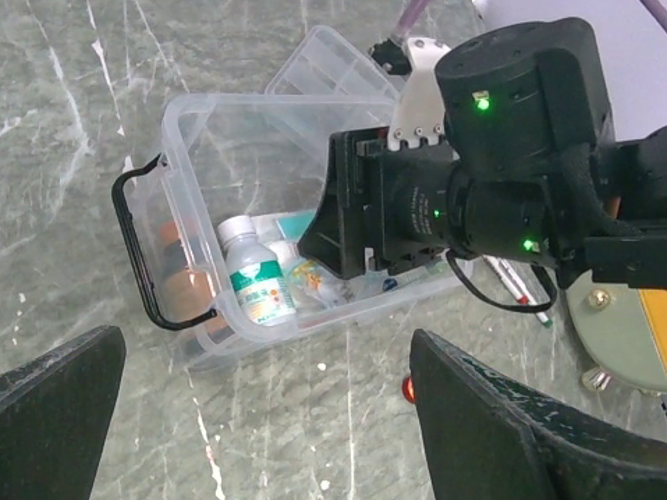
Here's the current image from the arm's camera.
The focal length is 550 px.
Input: Depth reading at the point at x=436, y=284?
Output: 43.2cm
Input: Depth comparison between the point at x=81, y=355 and the black handle at x=135, y=250: which is farther?
Output: the black handle at x=135, y=250
Input: For this image, determine the depth of the point at x=203, y=25.
Output: 54.4cm
Input: distance camera the point at x=212, y=167
Output: 48.0cm
Input: distance from the point at x=81, y=355 to the black handle at x=135, y=250?
Output: 22.4cm
Input: How much farther from the camera is the point at x=11, y=318 than the point at x=458, y=428?
Output: 23.3cm
Input: Compute the depth of the point at x=131, y=183 in camera coordinates.
Output: 41.2cm
Input: distance from the point at x=11, y=318 to the point at x=212, y=167?
Output: 21.0cm
